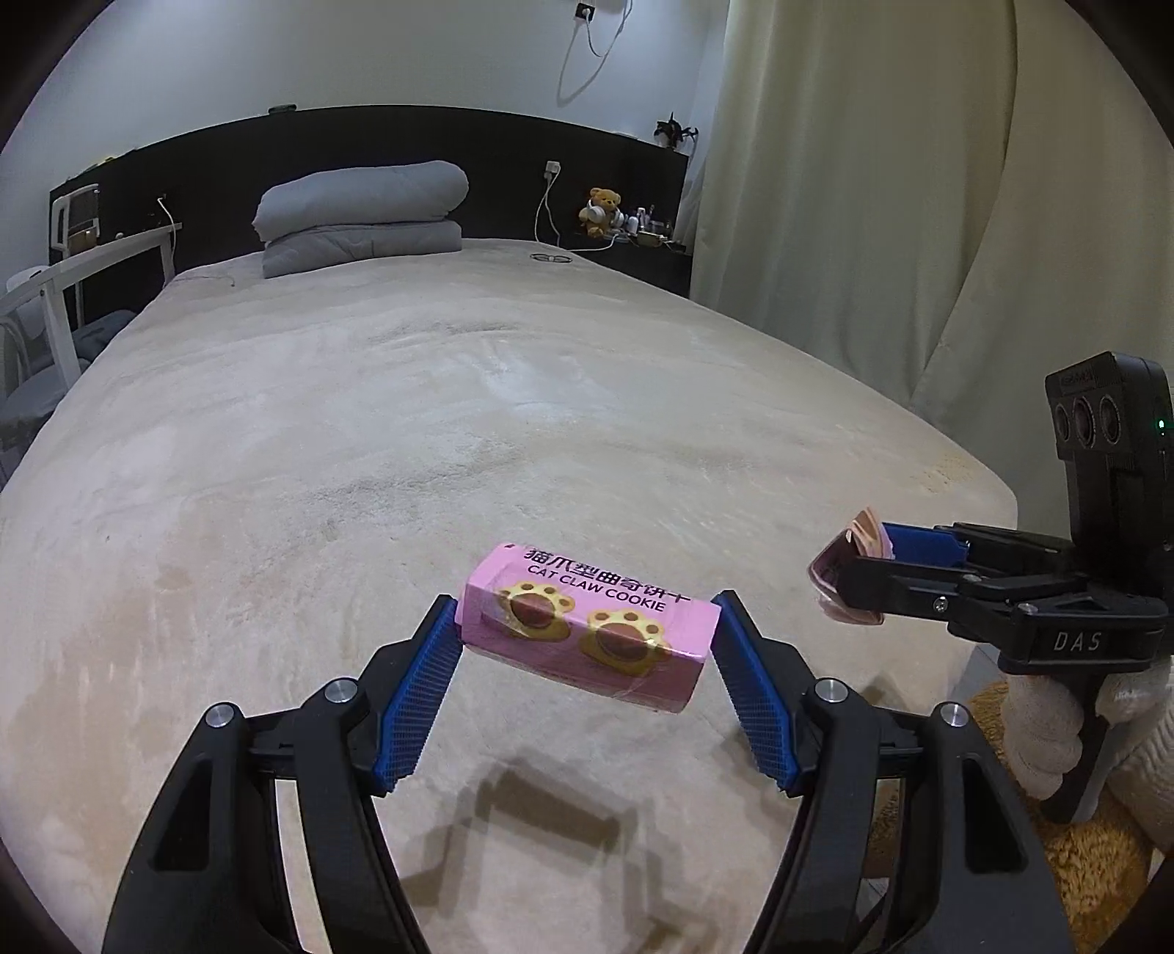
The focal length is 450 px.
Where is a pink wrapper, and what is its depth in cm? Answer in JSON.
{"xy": [569, 621], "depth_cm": 9.8}
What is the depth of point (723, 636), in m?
0.105
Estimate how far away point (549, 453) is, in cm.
36.5
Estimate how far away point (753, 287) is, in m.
1.670
